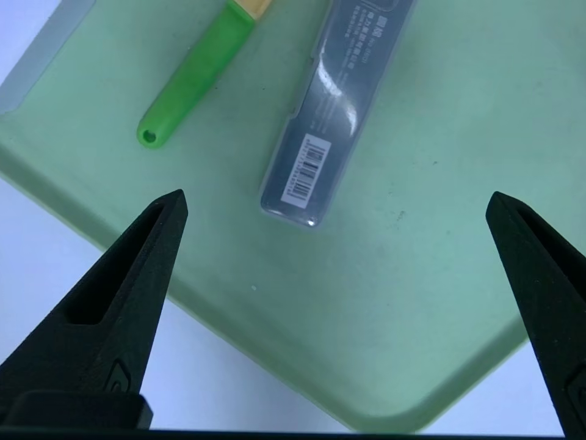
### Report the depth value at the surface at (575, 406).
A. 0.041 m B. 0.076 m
B

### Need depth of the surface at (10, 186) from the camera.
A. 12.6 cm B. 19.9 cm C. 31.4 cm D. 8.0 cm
B

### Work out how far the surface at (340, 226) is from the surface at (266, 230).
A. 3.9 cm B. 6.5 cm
A

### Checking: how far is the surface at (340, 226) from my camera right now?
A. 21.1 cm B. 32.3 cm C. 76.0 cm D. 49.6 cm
A

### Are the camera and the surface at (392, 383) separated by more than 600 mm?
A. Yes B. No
B

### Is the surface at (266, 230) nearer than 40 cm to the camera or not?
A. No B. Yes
B

